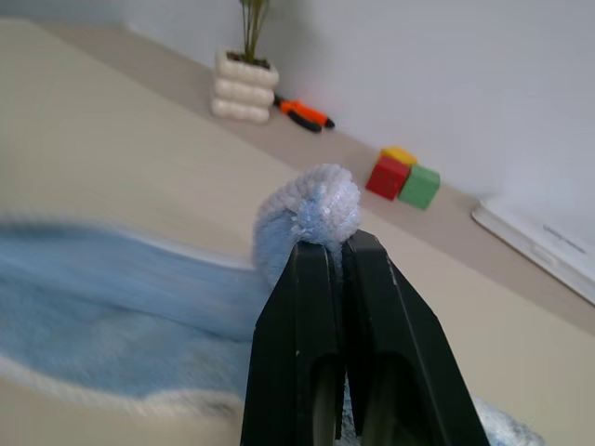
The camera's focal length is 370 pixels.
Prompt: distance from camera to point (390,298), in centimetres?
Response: I'd estimate 6.6 cm.

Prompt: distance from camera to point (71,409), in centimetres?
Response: I'd estimate 17.4 cm.

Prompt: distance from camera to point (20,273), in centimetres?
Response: I'd estimate 21.7 cm.

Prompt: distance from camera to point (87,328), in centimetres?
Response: I'd estimate 20.3 cm.

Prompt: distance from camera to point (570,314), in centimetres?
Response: I'd estimate 37.7 cm.

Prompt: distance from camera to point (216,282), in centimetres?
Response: I'd estimate 25.1 cm.

